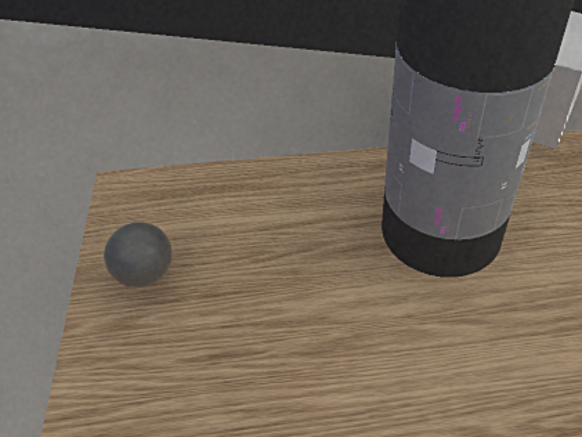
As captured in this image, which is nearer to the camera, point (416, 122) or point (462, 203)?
point (416, 122)

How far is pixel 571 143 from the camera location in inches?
19.59

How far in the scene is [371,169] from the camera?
0.49m

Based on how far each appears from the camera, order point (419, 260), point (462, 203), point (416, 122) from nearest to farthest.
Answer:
point (416, 122)
point (462, 203)
point (419, 260)

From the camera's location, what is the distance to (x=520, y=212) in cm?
44.9

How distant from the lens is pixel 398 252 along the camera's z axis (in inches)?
16.58

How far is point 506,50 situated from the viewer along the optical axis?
0.28 meters

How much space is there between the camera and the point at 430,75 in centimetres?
30.6

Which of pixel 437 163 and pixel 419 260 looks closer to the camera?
pixel 437 163

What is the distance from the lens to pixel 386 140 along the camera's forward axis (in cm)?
51.3

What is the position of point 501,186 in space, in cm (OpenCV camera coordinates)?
(12.4, -1.9, 35.3)

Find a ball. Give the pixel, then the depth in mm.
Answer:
[137, 255], 393 mm

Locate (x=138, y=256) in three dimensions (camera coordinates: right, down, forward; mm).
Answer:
(-94, 23, 393)

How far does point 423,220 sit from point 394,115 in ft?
0.23

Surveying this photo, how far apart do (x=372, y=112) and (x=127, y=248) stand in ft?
0.83

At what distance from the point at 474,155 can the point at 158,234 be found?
206 mm

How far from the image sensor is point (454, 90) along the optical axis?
303 mm

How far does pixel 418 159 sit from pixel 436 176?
1.4 cm
